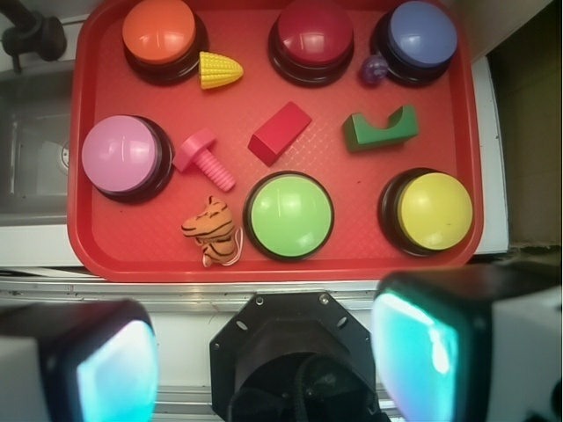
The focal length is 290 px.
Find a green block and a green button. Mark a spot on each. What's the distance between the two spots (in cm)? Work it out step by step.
Green block: pixel (380, 131), depth ≈ 26.2 cm
Green button: pixel (288, 215), depth ≈ 25.5 cm
Gap in the image plane ≈ 11.4 cm
Depth gap = 26.2 − 25.5 = 0.7 cm
Straight-line distance = √(gap in the image plane² + depth gap²) = √(11.4² + 0.7²) = 11.4 cm
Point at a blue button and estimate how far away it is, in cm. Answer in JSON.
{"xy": [422, 33], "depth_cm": 26.2}
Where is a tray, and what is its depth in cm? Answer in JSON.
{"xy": [281, 263], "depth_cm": 28.2}
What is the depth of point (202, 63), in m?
0.26
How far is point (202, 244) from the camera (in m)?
0.26
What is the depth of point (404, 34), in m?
0.26
